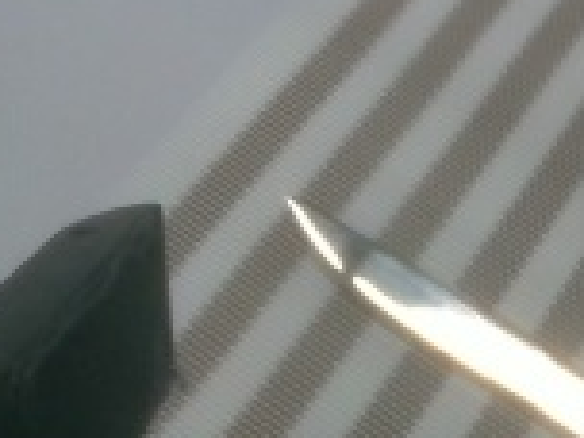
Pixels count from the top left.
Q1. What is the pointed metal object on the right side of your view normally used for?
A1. It is normally used for cutting things.

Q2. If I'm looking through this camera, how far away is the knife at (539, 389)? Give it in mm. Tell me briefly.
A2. From the viewpoint of this photo, the knife at (539, 389) is 198 millimeters away.

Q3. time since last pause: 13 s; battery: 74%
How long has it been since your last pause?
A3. 13 seconds.

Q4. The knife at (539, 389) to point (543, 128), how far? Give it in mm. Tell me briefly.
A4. The distance of the knife at (539, 389) from point (543, 128) is about 72 millimeters.

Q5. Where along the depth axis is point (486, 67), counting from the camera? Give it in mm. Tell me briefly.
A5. The range from the camera to point (486, 67) is 232 millimeters.

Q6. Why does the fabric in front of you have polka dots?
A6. It doesn't; it has stripes.

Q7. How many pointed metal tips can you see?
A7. Just one.

